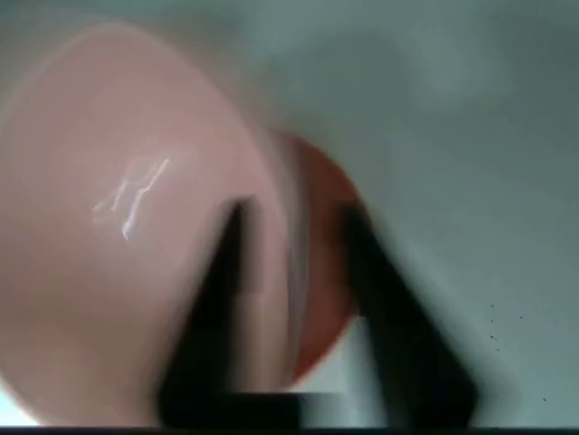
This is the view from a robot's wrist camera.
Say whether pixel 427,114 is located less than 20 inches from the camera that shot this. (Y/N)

Y

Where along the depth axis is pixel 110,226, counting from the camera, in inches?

6.5 inches

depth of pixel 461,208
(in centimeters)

17.7 centimeters

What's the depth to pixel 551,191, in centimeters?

17.5 centimeters

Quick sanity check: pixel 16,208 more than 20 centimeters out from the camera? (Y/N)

N

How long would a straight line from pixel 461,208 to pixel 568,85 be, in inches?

3.9 inches

